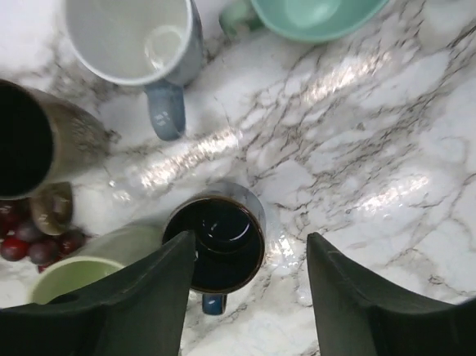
Operator: How much do the fingers need to go left or right to get in line with the white mug @ <131, 33>? No need to be exact.
Robot: I need to move sideways to line up with the white mug @ <131, 33>, and the move is 0.08 m left.
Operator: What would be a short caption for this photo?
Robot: Gripper above mugs on a marbled surface
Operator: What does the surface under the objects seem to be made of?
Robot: It looks like white marble with grey and brown veins, or something made to look like it.
Operator: Please tell me the depth of the white mug @ <131, 33> as seen from the camera. No need to be exact.
Robot: The white mug @ <131, 33> has a depth from the camera of 0.22 m.
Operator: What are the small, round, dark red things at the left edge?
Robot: They look like grapes
